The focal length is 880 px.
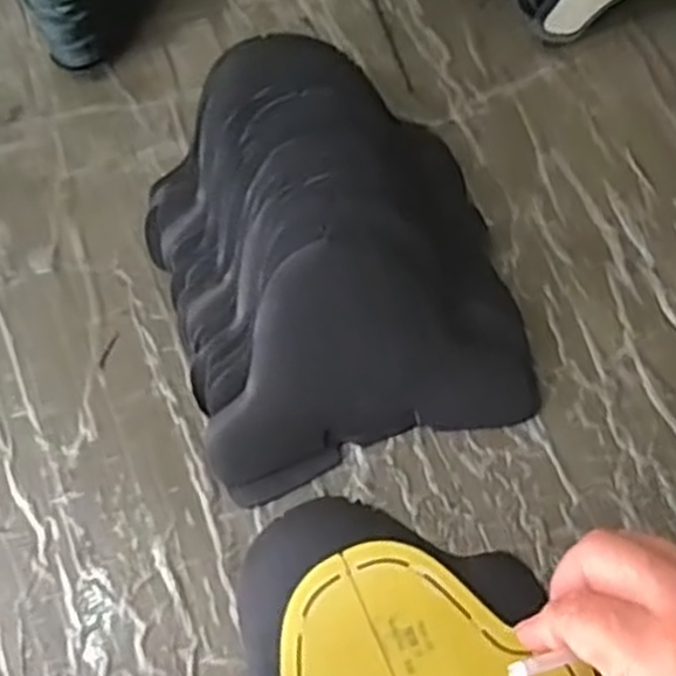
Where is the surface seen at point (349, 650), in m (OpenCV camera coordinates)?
(0.005, 0.121, 0.341)

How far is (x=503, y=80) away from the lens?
452 mm

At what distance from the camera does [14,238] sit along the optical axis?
431mm

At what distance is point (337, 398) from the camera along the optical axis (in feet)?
1.233

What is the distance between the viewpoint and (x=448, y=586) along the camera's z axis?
1.139 ft

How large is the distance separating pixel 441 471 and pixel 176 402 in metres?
0.120

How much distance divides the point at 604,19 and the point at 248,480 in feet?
0.989

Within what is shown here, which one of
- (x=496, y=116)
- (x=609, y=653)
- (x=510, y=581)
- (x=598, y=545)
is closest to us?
(x=609, y=653)

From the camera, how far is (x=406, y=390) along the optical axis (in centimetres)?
37.6

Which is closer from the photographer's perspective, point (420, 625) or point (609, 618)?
point (609, 618)

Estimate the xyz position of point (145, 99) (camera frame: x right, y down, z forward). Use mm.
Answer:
(-98, -121, 458)

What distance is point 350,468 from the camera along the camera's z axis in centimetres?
37.7

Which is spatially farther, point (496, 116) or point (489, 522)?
point (496, 116)

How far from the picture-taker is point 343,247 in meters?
0.372

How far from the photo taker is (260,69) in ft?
1.314

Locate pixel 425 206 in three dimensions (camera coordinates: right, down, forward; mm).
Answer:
(39, -58, 387)

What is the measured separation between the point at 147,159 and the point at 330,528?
0.206 m

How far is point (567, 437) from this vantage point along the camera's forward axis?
37.6 cm

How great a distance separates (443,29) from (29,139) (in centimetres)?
22.1

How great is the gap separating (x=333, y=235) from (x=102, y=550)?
0.531ft

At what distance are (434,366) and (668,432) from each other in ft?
0.344

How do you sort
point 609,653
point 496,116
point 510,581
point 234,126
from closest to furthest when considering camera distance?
point 609,653 < point 510,581 < point 234,126 < point 496,116

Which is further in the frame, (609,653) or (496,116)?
(496,116)
